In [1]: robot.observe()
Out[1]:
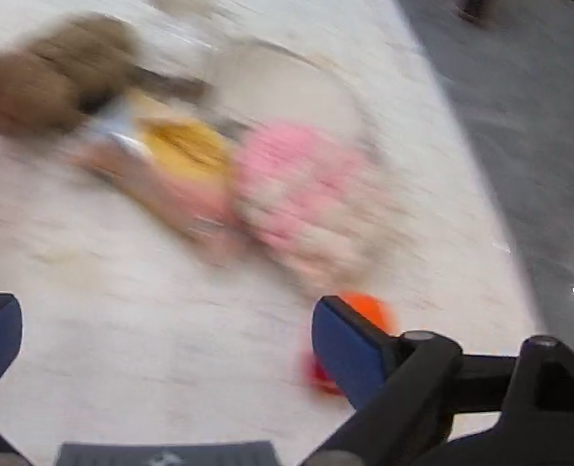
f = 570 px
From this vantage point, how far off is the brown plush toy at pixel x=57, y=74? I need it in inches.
about 13.4 inches
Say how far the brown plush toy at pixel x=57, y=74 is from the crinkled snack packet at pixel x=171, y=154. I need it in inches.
about 4.0 inches
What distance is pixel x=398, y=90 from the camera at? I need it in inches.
about 18.8 inches
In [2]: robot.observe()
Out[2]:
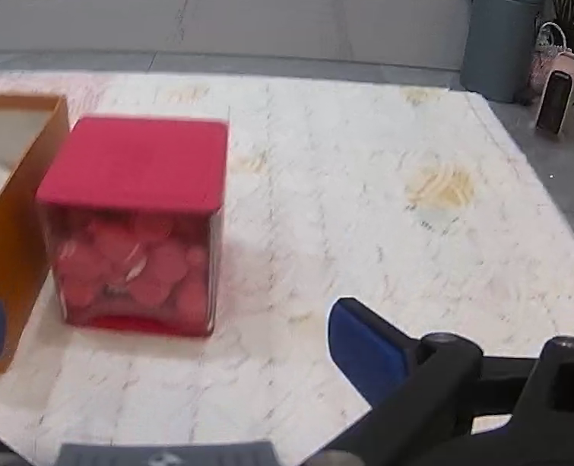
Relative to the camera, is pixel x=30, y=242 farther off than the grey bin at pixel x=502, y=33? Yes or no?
no
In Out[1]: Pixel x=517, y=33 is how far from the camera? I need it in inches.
about 58.5 inches
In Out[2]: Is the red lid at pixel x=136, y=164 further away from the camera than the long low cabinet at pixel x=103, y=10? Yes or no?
no
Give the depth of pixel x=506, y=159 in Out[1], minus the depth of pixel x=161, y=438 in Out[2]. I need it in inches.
30.5 inches
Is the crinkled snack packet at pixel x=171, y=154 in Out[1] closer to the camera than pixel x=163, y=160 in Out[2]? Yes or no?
yes
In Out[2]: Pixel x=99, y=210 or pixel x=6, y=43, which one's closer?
pixel x=99, y=210
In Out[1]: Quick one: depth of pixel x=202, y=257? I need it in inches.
about 12.9 inches
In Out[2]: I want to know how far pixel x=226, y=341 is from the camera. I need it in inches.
about 15.9 inches
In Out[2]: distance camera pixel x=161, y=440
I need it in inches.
about 13.2 inches
